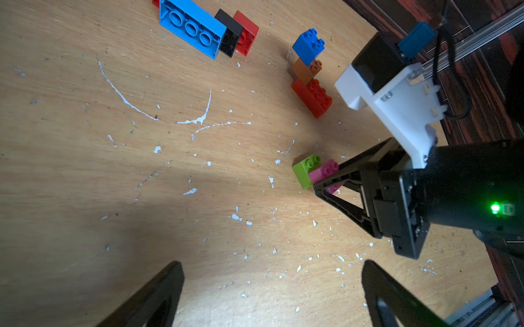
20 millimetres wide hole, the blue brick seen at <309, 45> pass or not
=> No
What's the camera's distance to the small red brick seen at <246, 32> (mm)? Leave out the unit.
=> 232
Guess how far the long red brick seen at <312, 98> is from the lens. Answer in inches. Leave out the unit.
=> 10.9
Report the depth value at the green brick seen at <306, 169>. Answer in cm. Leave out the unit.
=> 22.1
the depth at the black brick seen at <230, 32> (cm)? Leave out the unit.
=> 21.8
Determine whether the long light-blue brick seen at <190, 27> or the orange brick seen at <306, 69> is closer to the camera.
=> long light-blue brick
